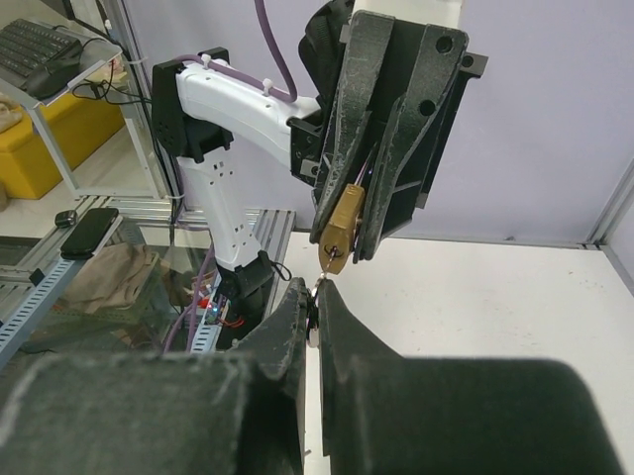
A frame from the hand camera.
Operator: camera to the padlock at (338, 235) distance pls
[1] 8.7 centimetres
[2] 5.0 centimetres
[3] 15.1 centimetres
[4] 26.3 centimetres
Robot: [3]
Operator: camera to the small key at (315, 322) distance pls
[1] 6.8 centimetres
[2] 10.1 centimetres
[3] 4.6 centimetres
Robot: [2]
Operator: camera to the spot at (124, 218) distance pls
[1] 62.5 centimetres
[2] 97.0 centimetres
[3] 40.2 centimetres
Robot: [2]
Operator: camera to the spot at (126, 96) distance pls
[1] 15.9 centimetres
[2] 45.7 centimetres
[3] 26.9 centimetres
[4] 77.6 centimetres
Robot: [4]
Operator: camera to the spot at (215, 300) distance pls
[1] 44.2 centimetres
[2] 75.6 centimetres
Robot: [2]
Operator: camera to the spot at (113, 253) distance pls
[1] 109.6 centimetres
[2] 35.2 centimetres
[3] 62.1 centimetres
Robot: [1]
